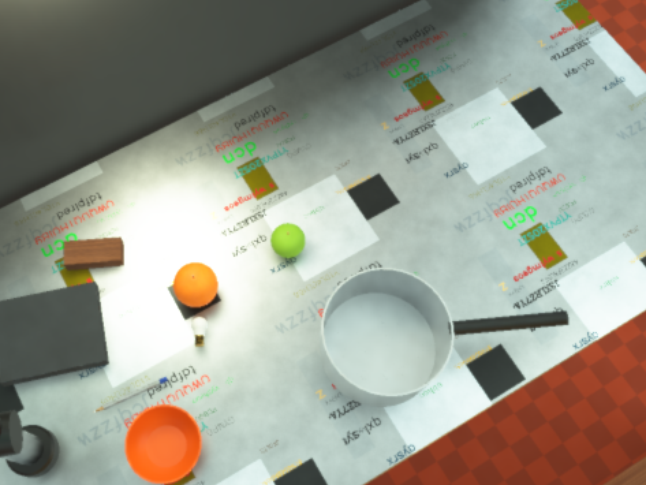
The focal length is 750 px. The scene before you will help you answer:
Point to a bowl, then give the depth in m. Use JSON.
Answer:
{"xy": [163, 444], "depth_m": 1.180}

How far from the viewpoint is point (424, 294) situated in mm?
1222

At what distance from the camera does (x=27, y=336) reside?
1205mm

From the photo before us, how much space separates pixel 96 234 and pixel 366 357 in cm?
51.7

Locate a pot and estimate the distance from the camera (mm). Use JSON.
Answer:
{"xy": [398, 335], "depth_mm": 1270}

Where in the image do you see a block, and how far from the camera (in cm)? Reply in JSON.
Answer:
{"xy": [93, 253], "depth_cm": 126.2}

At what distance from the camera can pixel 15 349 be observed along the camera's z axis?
3.926 ft

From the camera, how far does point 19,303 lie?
1224mm

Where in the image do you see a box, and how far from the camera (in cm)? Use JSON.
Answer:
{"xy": [49, 334], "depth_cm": 120.9}

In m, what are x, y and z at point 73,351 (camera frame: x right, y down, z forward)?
(-0.407, 0.179, 1.201)

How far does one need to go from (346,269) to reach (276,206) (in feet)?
0.555

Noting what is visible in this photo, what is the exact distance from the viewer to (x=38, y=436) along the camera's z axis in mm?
1142

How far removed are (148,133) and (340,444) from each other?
665 mm

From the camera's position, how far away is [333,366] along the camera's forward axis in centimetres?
113.5

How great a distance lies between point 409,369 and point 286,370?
0.658 feet

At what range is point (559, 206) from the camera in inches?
54.30

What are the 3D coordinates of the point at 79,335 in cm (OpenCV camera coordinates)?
(-39.9, 15.3, 121.2)

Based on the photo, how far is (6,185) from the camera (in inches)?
50.47
